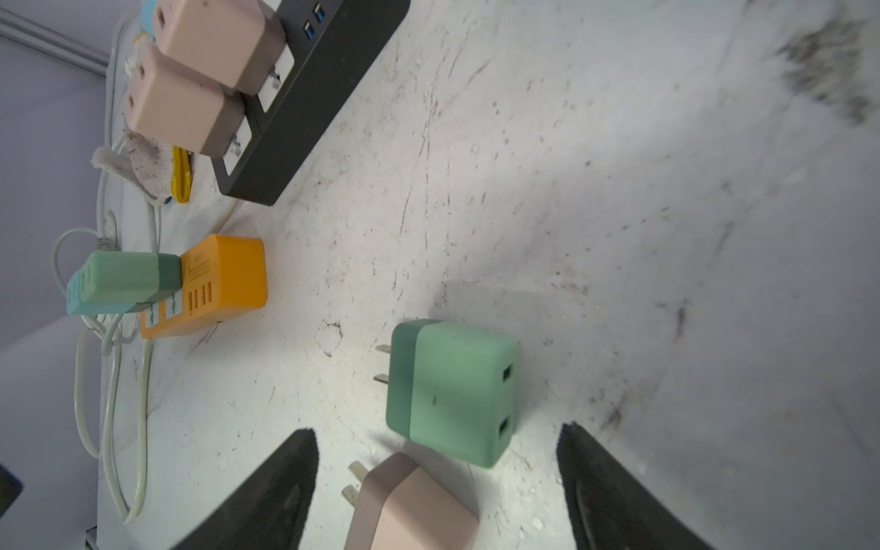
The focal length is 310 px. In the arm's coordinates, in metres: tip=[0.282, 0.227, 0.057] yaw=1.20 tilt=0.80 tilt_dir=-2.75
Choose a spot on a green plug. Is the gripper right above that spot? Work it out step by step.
Green plug: pixel (453, 390)
Spot straight below the gripper: (456, 424)
Gap right in the picture ≈ -0.001 m
Gap up in the picture ≈ 0.011 m
Picture right, in the arm's axes = (cos(yaw), sin(yaw)) = (cos(1.20), sin(1.20)) = (0.362, 0.932)
Picture up, in the arm's axes = (-sin(yaw), cos(yaw)) = (-0.932, 0.362)
Move = gap right × picture right + gap up × picture up = -0.001 × (0.362, 0.932) + 0.011 × (-0.932, 0.362) = (-0.011, 0.003) m
Target = tip + move = (0.282, 0.227) + (-0.011, 0.003) = (0.271, 0.230) m
Length of the move = √((-0.011)² + 0.003²) = 0.011 m
Lined up (within 0.02 m)? 0.011 < 0.02, so yes
